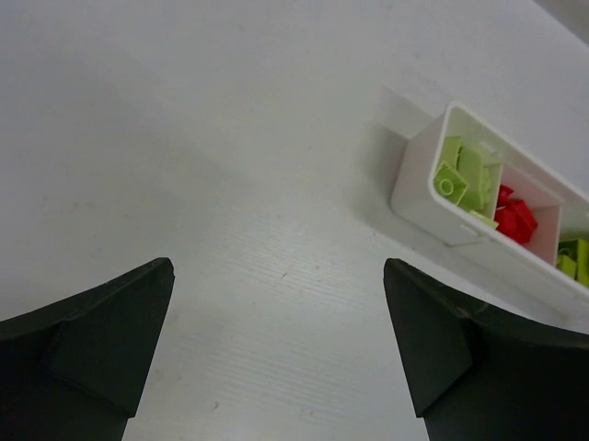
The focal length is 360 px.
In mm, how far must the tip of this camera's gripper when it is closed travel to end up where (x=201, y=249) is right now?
120

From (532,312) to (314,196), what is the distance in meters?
0.271

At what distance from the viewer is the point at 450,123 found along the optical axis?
31.4 centimetres

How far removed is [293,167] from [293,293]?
0.101 m

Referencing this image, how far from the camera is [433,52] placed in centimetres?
39.0

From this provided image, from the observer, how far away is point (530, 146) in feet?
1.403

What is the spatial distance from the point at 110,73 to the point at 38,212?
0.108 metres

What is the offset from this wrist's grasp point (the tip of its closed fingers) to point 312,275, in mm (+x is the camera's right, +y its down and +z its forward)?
(18, 23, 133)

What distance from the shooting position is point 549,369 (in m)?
0.054

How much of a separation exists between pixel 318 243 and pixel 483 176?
15.8cm

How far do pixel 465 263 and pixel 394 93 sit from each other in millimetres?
181

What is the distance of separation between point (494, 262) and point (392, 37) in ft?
0.812

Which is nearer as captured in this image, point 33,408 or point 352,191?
point 33,408

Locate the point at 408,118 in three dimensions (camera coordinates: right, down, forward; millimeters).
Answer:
(111, -106, 356)

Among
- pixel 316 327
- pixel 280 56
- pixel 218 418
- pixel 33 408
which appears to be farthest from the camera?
pixel 280 56

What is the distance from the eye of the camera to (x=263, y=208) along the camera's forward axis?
0.278 m

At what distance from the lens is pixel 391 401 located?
28.9 cm

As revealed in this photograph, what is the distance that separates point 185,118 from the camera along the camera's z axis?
267 millimetres

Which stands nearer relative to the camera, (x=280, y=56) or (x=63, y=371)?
(x=63, y=371)

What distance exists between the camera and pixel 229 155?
27.5 cm

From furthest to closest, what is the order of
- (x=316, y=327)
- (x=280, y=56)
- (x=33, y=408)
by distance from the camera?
(x=280, y=56)
(x=316, y=327)
(x=33, y=408)

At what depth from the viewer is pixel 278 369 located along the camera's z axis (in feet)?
0.847

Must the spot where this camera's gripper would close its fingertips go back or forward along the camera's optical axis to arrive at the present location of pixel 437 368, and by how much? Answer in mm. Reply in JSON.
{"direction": "back", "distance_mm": 53}

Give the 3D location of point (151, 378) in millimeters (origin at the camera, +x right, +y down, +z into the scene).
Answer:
(-92, 97, 226)

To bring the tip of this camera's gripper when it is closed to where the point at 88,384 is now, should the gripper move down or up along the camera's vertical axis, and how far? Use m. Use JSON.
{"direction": "down", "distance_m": 0.023}

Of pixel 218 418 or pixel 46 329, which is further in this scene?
pixel 218 418

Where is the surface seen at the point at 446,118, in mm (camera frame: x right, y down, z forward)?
(121, -86, 287)
